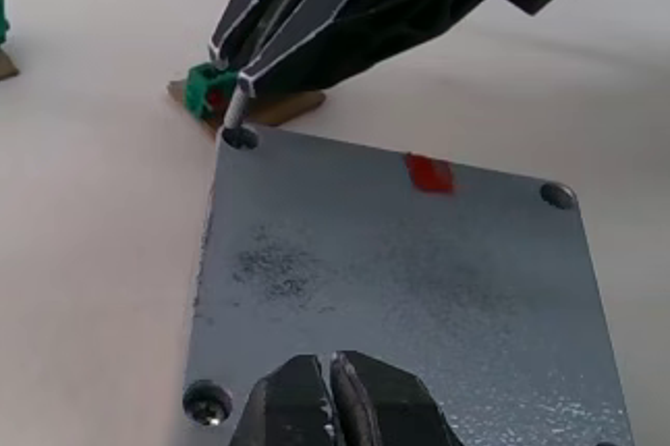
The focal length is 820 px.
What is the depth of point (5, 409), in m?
0.17
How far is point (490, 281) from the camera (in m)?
0.15
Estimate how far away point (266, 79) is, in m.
0.14
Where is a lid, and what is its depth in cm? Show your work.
Position in the image: (405, 318)
Edges: (191, 311), (614, 358)
Apparent size = √((614 - 191)² + (358 - 311)²) = 426 px
True size ≈ 7.6 cm
Distance from the camera = focal length · true size / apparent size = 820 · 7.6 / 426 = 14.6 cm
